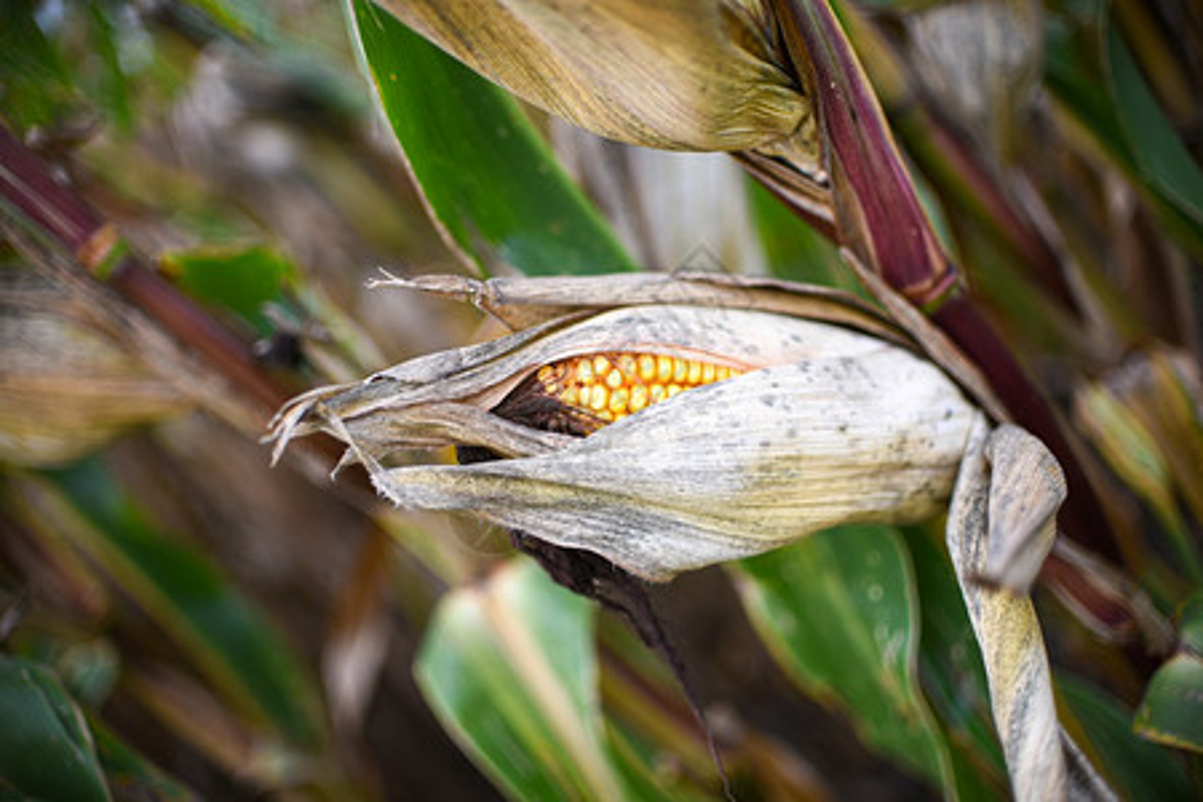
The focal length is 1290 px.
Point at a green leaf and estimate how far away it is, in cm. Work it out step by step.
Pixel: (188, 602)
Opposite edges: (57, 471), (316, 731)
Size in pixels = √((316 − 57)² + (731 − 471)²) = 367 px
Physical size ≈ 19.6 cm
Depth = focal length × physical size / size in pixels = 1290 × 19.6 / 367 = 68.9 cm
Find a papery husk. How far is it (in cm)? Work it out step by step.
Pixel: (683, 445)
Opposite edges: (276, 434), (966, 439)
Size in pixels = √((966 − 276)² + (439 − 434)²) = 690 px
Physical size ≈ 19.4 cm
Depth = focal length × physical size / size in pixels = 1290 × 19.4 / 690 = 36.3 cm
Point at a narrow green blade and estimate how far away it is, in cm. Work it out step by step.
Pixel: (851, 634)
Opposite edges: (795, 544), (945, 787)
Size in pixels = √((945 − 795)² + (787 − 544)²) = 286 px
Physical size ≈ 11.1 cm
Depth = focal length × physical size / size in pixels = 1290 × 11.1 / 286 = 50.1 cm
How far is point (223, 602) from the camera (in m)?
0.696
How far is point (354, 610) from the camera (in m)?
0.642
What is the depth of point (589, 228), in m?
0.472
